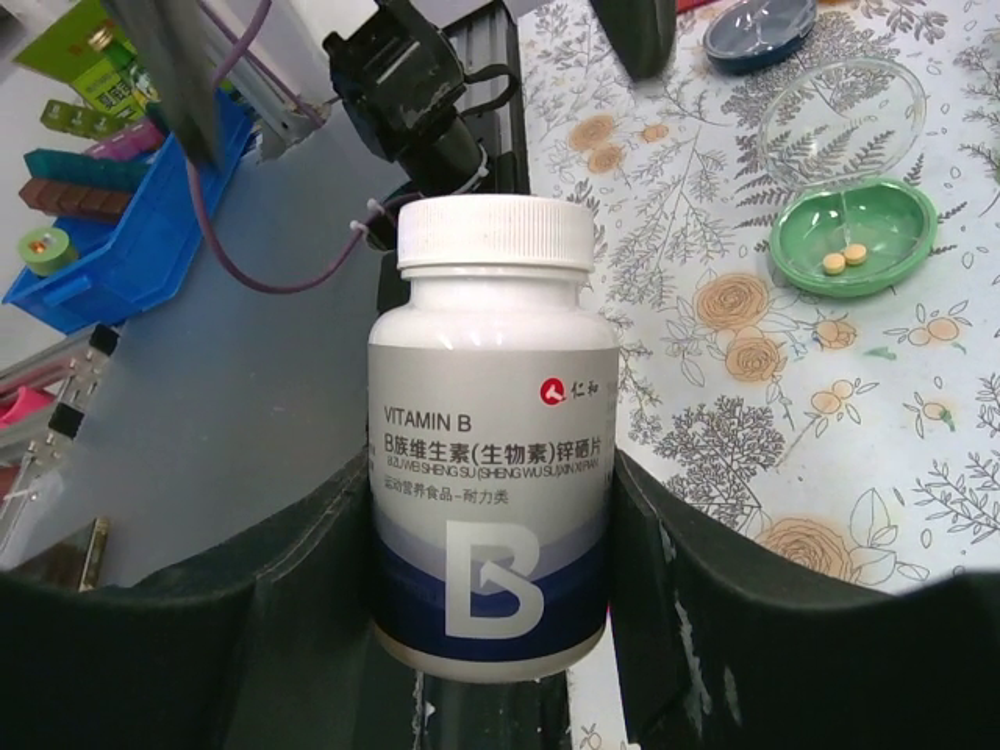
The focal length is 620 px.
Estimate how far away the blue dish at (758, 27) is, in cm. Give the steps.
Physical size: about 7.1 cm
Edge pixels: (703, 37), (805, 37)
Size in the image = 805 - 703 = 102 px
Distance = focal length * physical size / size in the image = 620 * 7.1 / 102 = 43.2 cm
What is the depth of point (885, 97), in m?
0.364
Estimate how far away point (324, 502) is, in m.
0.105
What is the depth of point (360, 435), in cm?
42.0
